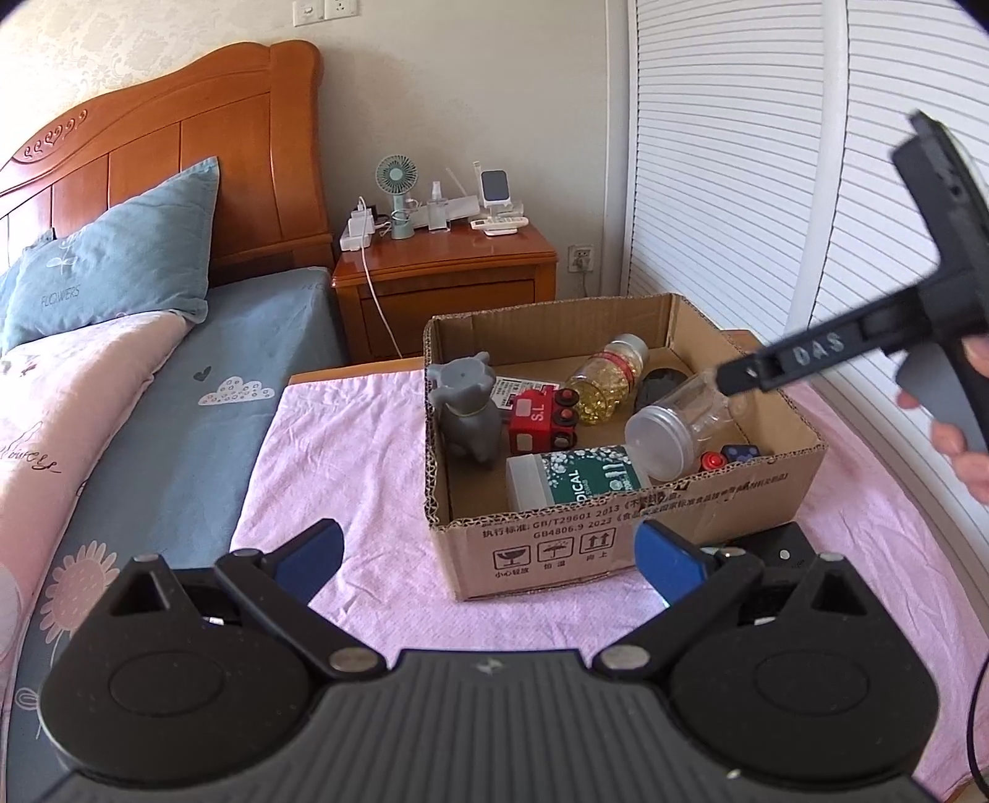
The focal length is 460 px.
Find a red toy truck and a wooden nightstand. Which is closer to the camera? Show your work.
Red toy truck: at (544, 416), depth ~ 32.6 cm
Wooden nightstand: at (462, 269), depth ~ 90.9 cm
Comparison: 32.6 < 90.9
Closer to the camera: red toy truck
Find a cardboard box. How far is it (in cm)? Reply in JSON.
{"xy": [492, 550], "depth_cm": 23.3}
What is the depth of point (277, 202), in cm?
92.1
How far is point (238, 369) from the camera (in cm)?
66.6
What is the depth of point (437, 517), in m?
0.226
